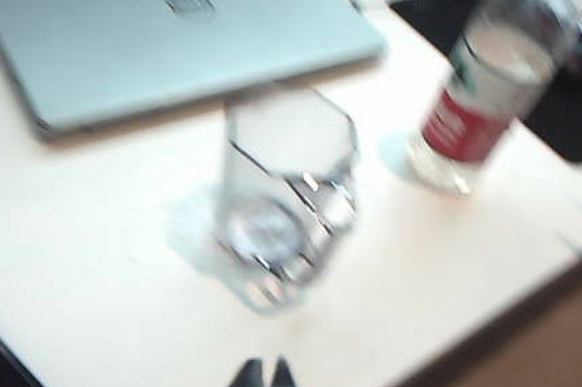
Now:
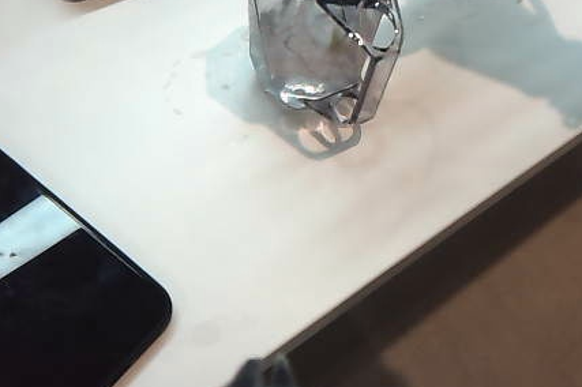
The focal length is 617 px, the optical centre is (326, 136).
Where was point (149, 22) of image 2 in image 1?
[119, 169]
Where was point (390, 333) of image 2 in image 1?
out of view
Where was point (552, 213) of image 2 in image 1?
[471, 367]
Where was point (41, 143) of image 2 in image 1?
[1, 281]
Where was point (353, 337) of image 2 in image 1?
out of view
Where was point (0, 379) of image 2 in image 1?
out of view
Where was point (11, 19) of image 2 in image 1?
out of view
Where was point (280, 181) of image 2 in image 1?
[227, 335]
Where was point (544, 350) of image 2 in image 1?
out of view
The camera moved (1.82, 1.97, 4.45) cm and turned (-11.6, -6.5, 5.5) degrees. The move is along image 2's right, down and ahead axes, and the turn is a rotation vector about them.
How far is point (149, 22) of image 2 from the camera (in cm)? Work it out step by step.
In image 1: (119, 169)
Lens distortion: small
With the camera's turn undone = (119, 169) rotated by (11.6, 6.5, -5.5) degrees = (191, 60)
Disparity in x = 191 - 149 = 42 px
Pixels from centre = 191 - 326 = -135 px
Depth = (focal length × move right - pixels from centre × move ahead) / disparity = (617 × 1.82 - (-135) × 4.45) / 42 = (1122.94 - (-600.75)) / 42 = 1723.69 / 42 = 41.0 cm
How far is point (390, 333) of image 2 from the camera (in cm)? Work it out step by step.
In image 1: out of view, so can't triangulate
Depth by eye ≈ 110.9 cm
